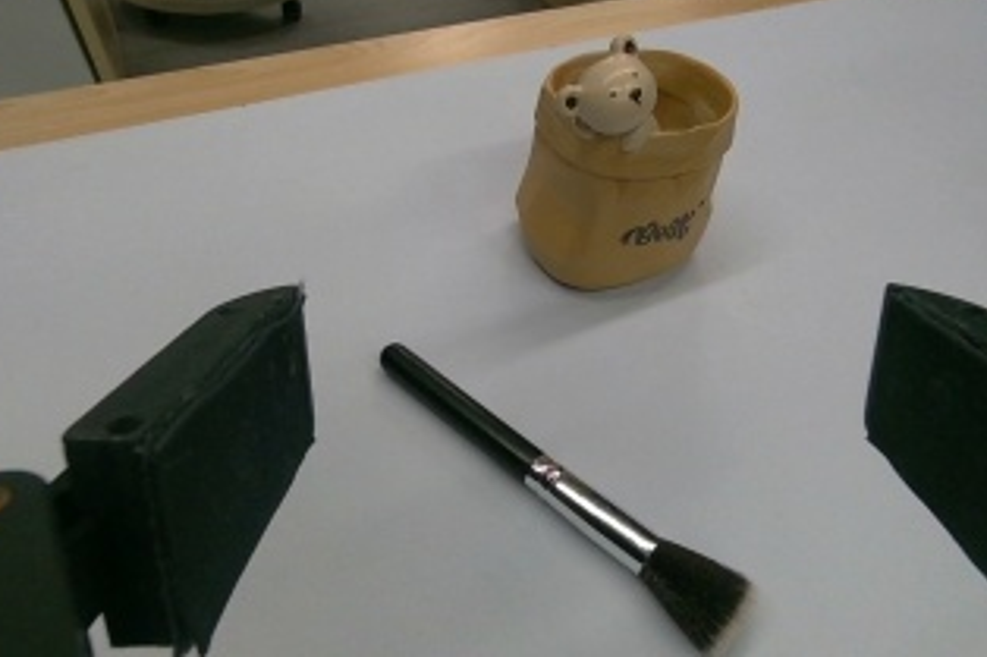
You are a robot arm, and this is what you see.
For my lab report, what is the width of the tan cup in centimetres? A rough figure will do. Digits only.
8

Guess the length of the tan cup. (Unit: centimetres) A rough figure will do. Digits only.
11

